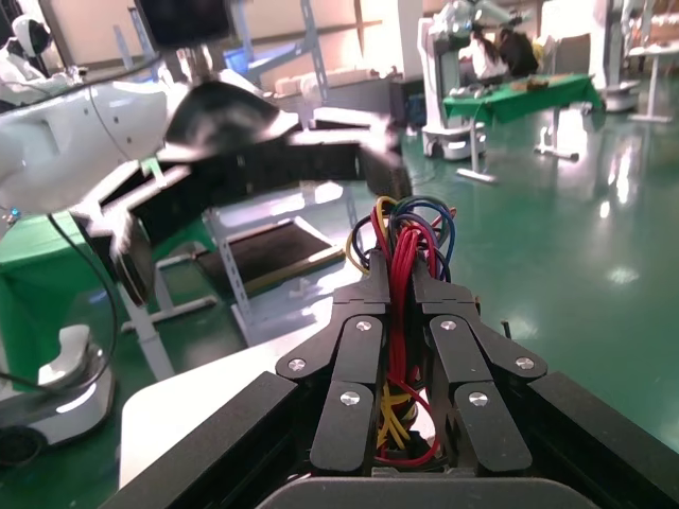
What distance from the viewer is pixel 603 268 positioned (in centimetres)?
235.0

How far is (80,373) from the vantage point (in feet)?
5.80

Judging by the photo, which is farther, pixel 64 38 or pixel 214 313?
pixel 64 38

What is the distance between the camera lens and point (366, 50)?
6734 millimetres

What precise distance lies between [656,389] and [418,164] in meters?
3.52

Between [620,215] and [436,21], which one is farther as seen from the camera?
[436,21]

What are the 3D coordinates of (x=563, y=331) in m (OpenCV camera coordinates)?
(0.983, 0.337, 1.958)

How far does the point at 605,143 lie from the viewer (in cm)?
429.8

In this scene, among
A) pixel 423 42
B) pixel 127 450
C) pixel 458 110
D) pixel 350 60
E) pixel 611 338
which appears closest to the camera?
pixel 127 450

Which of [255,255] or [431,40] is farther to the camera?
[431,40]

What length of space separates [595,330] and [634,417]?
0.50 meters

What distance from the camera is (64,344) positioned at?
1893mm

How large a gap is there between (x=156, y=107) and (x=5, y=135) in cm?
14.6

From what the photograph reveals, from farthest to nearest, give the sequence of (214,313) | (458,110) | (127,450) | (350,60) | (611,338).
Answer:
(350,60), (458,110), (214,313), (611,338), (127,450)

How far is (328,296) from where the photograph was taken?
1753mm

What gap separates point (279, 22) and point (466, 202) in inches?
156.28

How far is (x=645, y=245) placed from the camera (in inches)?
97.36

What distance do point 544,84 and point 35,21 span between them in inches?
138.53

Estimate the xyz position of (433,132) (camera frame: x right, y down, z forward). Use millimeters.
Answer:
(941, -1221, 4576)

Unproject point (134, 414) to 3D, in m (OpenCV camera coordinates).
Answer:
(-0.394, 0.308, 0.909)

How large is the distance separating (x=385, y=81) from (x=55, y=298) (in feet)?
18.61

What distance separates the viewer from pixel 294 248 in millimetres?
2058

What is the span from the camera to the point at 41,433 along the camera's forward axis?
1.74 meters
